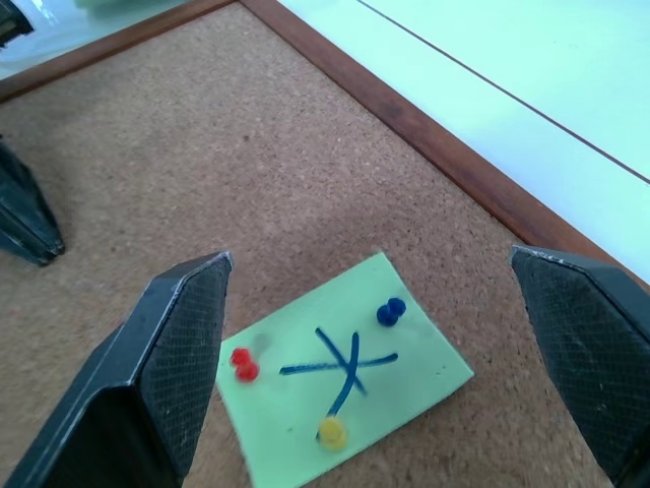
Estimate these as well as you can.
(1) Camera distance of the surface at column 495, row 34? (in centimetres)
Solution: 22.2 centimetres.
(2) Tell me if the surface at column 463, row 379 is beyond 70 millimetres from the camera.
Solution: yes
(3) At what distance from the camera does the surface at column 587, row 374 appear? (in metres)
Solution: Approximately 0.072 metres.
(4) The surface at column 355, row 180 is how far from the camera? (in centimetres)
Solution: Around 17.9 centimetres.
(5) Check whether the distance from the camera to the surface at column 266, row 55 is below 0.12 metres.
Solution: no
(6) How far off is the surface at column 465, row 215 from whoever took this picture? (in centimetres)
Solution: It's roughly 16.4 centimetres from the lens.
